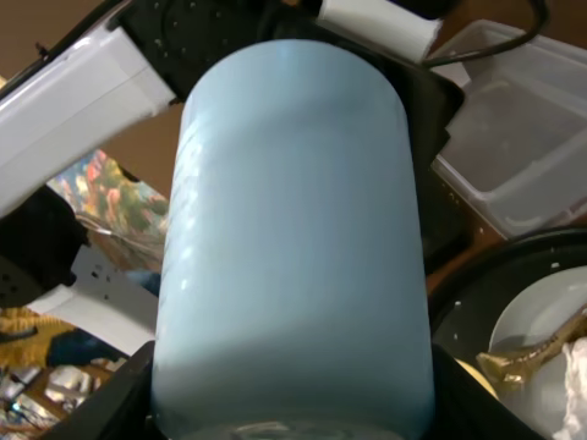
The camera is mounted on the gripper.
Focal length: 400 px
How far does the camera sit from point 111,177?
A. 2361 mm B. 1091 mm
A
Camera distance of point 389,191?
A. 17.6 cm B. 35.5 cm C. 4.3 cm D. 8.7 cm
D
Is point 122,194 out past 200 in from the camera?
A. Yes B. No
B
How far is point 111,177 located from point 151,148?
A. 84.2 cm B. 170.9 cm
B
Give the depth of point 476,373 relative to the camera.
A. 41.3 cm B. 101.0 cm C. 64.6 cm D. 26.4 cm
A
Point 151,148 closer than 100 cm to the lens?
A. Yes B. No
A
